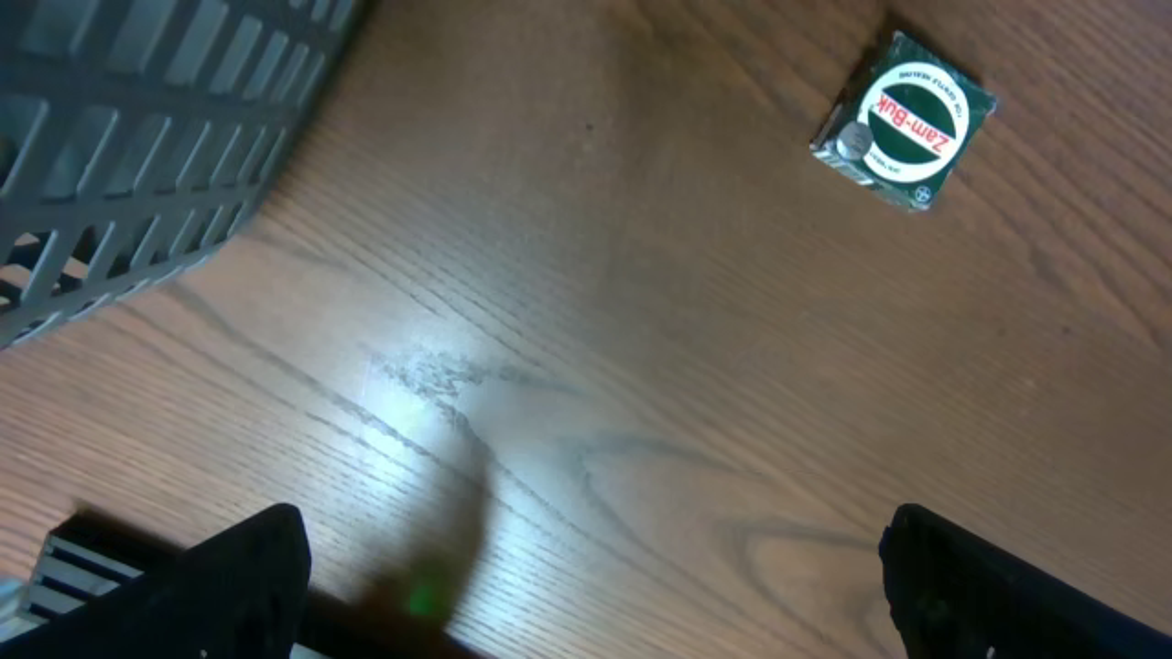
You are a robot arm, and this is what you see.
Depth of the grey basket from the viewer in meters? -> I'd estimate 0.159 m.
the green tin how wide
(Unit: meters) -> roughly 0.066 m
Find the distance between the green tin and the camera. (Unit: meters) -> About 0.286 m from the camera.
